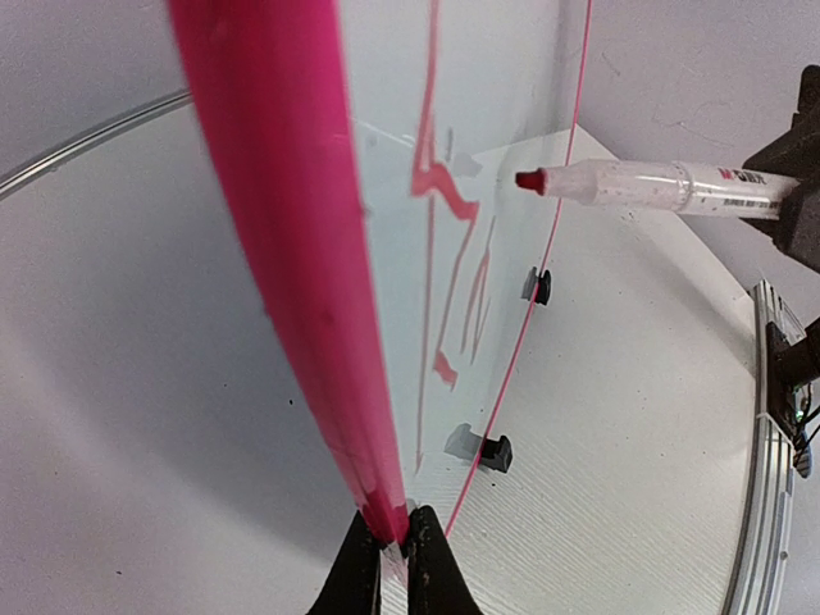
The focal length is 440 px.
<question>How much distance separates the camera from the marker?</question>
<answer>~6.5 centimeters</answer>
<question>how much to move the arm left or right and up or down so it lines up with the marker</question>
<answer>Right by 4.9 centimeters / up by 7.7 centimeters</answer>
